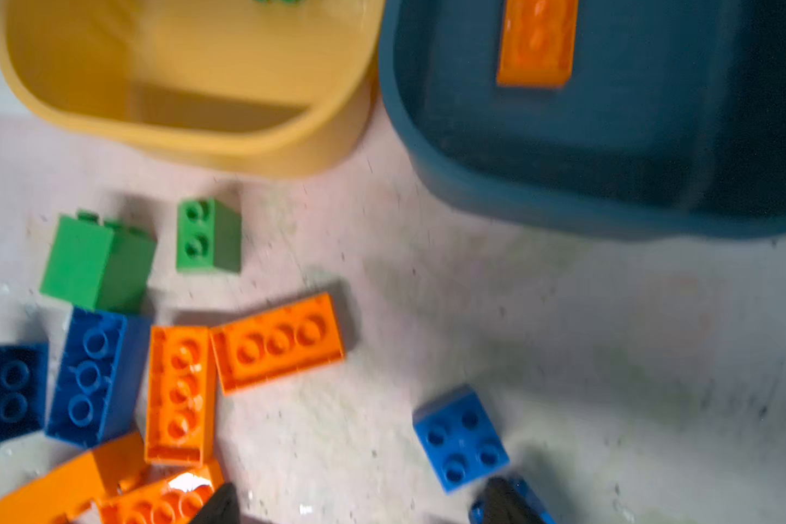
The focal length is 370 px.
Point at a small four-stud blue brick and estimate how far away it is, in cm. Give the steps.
Location: (459, 439)
Opposite edges: (426, 454), (492, 422)
Size in pixels = sqrt((492 - 426)^2 + (454 - 422)^2) = 73 px
True size: about 3.1 cm
Depth = focal length * true size / size in pixels = 370 * 3.1 / 73 = 15.7 cm
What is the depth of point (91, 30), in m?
0.188
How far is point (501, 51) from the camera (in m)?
0.176
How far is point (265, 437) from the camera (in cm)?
19.3
